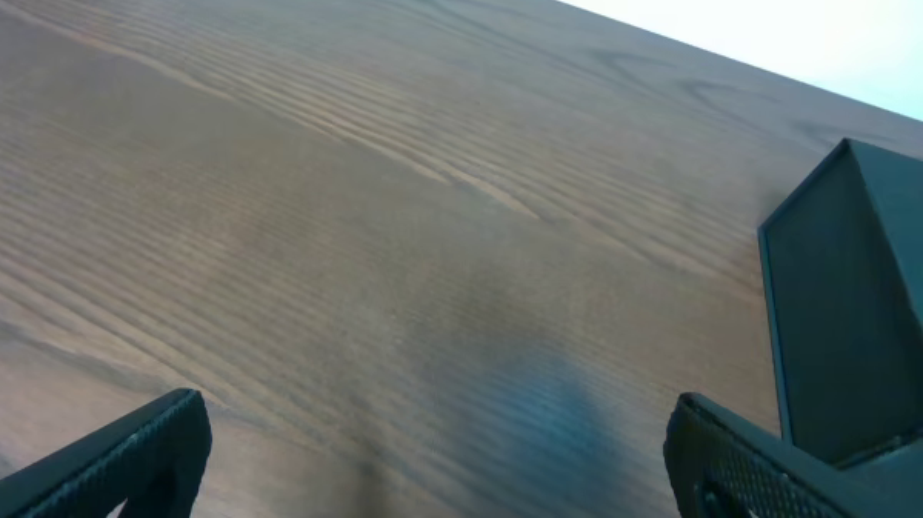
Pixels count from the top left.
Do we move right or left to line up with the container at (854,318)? right
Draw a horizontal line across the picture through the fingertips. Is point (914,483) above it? no
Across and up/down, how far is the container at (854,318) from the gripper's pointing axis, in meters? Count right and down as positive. 0.200, 0.064
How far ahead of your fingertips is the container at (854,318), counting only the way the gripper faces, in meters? 0.125
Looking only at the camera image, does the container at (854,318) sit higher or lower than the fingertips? higher
